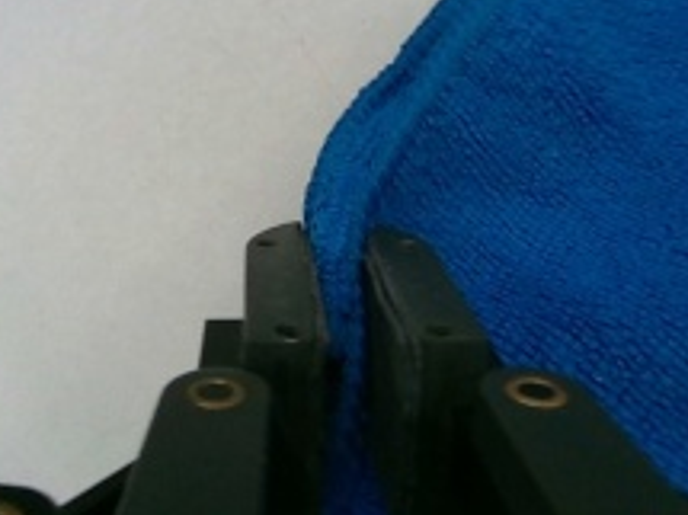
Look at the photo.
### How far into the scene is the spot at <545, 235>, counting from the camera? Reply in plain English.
Estimated at 10.5 cm.

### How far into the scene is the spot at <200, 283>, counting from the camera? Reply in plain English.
Estimated at 14.9 cm.

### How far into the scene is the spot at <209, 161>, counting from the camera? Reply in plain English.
Estimated at 16.3 cm.

